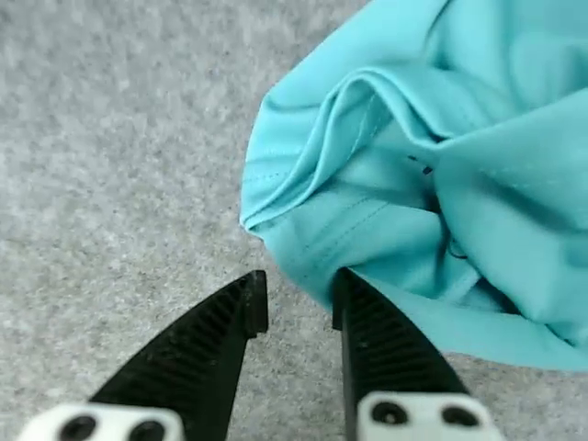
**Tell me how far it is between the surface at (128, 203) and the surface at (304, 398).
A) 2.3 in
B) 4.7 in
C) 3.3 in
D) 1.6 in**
B

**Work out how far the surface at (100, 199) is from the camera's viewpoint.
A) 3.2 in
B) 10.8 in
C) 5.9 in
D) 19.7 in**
C

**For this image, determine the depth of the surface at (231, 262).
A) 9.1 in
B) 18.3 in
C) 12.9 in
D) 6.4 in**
D

